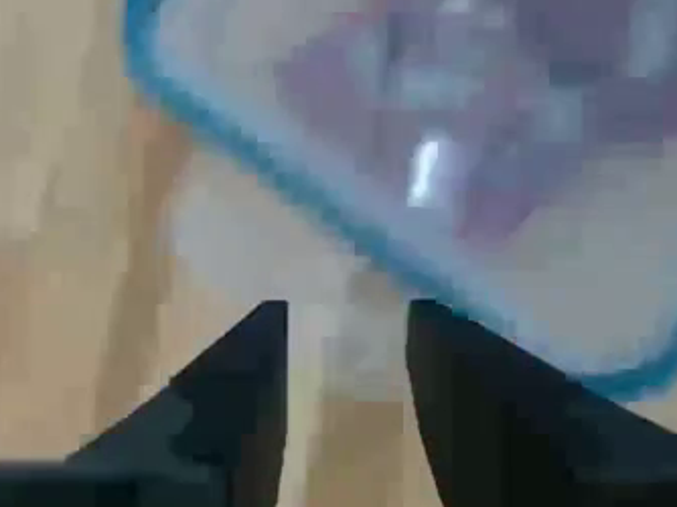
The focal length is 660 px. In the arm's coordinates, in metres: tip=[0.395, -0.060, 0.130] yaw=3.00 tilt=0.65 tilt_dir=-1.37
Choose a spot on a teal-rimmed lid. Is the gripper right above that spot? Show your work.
Teal-rimmed lid: at (248, 134)
Going straight down, the gripper lands at: (415, 364)
Gap right in the image ~ -0.059 m
Gap up in the image ~ 0.088 m
Image right, in the arm's axes = (cos(yaw), sin(yaw)) = (cos(3.00), sin(3.00)) = (-0.990, 0.141)
Image up, in the arm's axes = (-sin(yaw), cos(yaw)) = (-0.141, -0.990)
Move = gap right * image right + gap up * image up = -0.059 * (-0.990, 0.141) + 0.088 * (-0.141, -0.990) = (0.046, -0.095) m
Goal = tip + move = (0.395, -0.060) + (0.046, -0.095) = (0.441, -0.155) m
Length of the move = sqrt(0.046**2 + (-0.095)**2) = 0.106 m
Lined up (within 0.02 m)? 0.106 >= 0.02, so no
